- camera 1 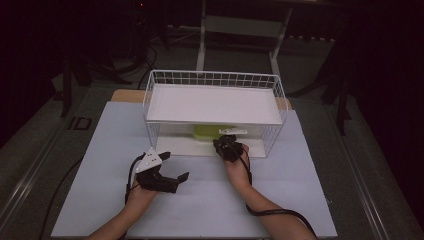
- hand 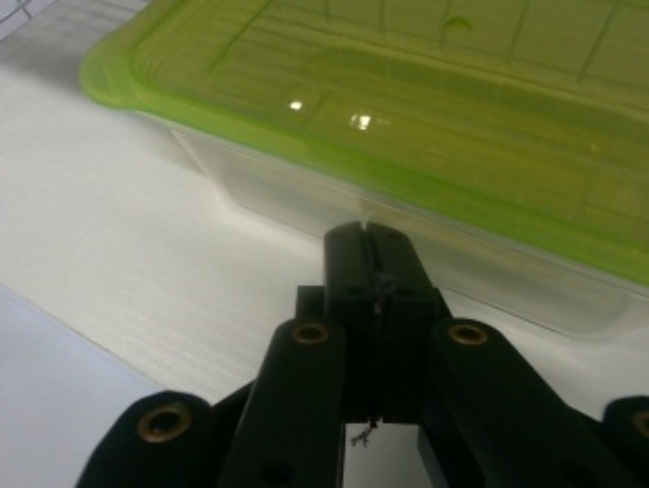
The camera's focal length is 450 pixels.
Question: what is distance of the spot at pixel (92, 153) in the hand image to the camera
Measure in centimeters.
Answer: 15.9

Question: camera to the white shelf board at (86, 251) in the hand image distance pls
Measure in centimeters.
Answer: 13.8

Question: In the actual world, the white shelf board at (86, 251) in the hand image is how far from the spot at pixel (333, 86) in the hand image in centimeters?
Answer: 10.3

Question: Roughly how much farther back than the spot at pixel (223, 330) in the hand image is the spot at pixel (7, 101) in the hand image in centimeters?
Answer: 5.8

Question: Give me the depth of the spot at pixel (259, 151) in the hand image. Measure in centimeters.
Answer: 9.0

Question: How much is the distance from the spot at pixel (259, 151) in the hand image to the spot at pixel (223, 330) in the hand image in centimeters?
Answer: 5.4

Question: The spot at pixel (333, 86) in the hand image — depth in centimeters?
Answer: 16.9

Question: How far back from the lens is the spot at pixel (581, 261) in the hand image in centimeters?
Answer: 7.1

